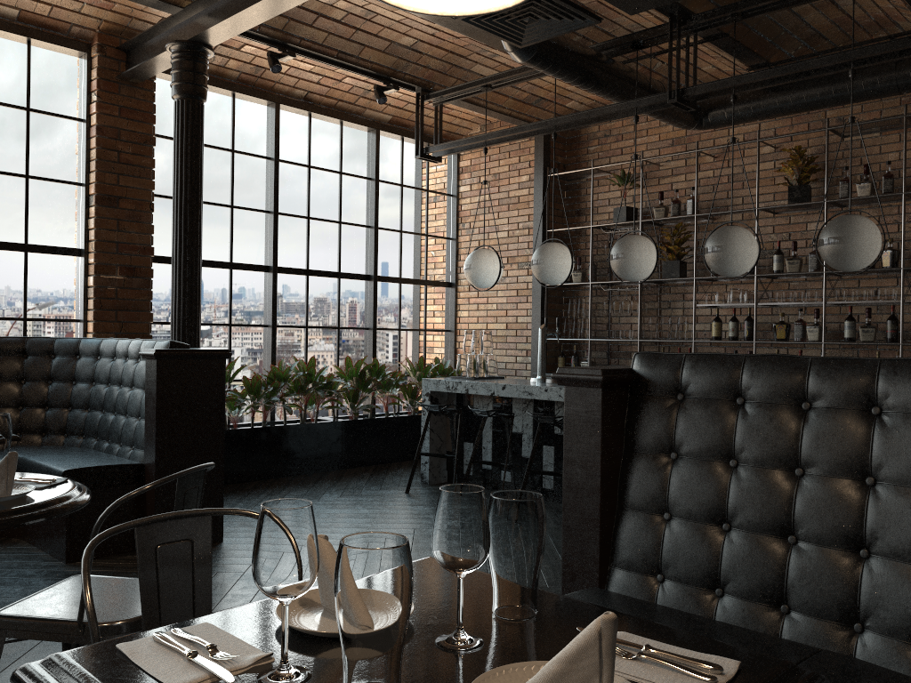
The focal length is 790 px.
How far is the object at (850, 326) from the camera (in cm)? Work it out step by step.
Edge pixels: (850, 306), (850, 341)
Physical size: about 28.4 cm
Size in the image = 341 - 306 = 35 px
Distance from the camera = focal length * physical size / size in the image = 790 * 28.4 / 35 = 641.0 cm
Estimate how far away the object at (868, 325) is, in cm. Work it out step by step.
Edge pixels: (867, 307), (867, 342)
Physical size: about 27.7 cm
Size in the image = 342 - 307 = 35 px
Distance from the camera = focal length * physical size / size in the image = 790 * 27.7 / 35 = 625.2 cm
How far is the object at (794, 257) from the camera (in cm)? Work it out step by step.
Edge pixels: (794, 240), (794, 273)
Physical size: about 27.7 cm
Size in the image = 273 - 240 = 33 px
Distance from the camera = focal length * physical size / size in the image = 790 * 27.7 / 33 = 663.1 cm
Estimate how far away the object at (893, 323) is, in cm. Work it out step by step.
Edge pixels: (892, 304), (892, 342)
Physical size: about 29.3 cm
Size in the image = 342 - 304 = 38 px
Distance from the camera = focal length * physical size / size in the image = 790 * 29.3 / 38 = 609.1 cm
